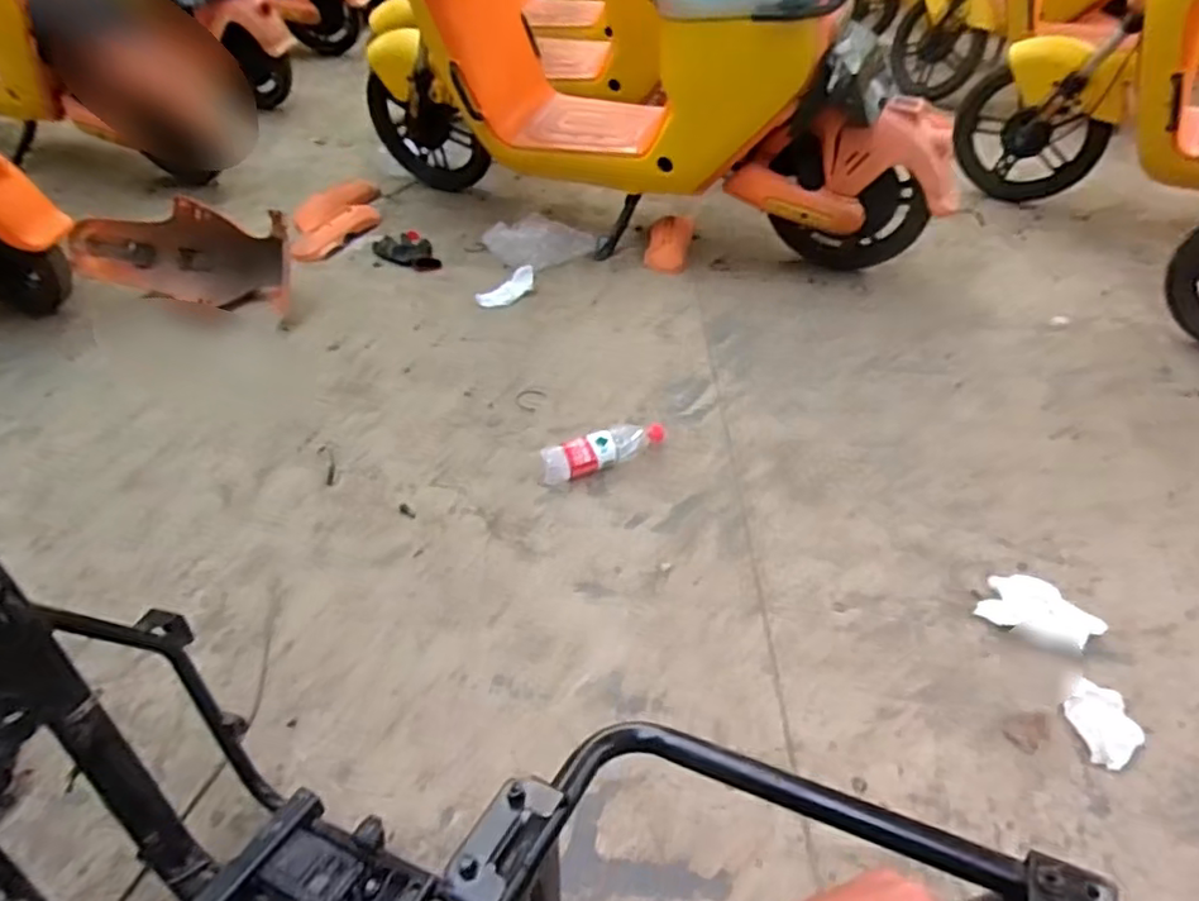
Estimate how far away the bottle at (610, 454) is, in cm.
121.6
